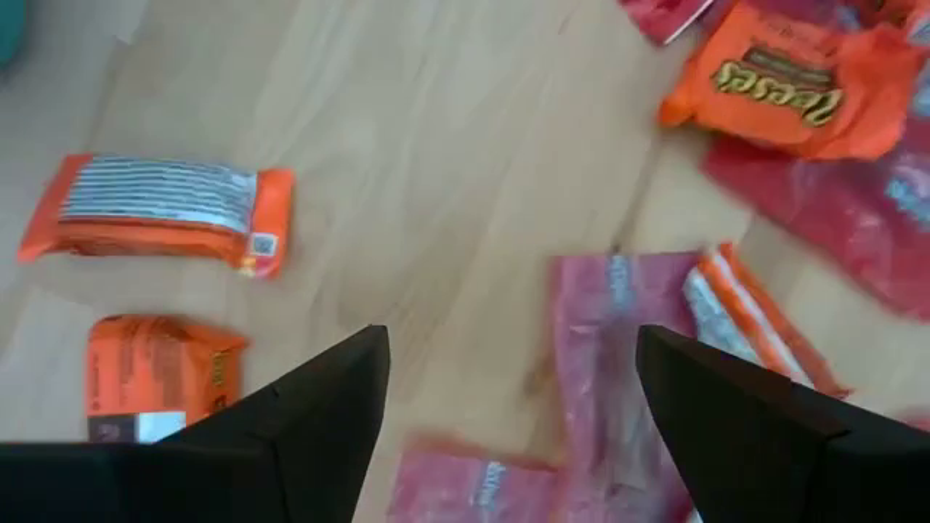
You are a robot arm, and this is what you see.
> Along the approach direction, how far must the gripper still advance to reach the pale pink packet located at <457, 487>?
1.6 in
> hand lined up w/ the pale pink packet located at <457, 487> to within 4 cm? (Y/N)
N
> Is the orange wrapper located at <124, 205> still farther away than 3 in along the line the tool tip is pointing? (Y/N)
N
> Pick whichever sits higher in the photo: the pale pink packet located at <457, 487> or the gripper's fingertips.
the gripper's fingertips
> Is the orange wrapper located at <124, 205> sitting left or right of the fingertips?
left
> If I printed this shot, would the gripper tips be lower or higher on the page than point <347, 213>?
lower
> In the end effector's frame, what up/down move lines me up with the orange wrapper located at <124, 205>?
0.9 in up
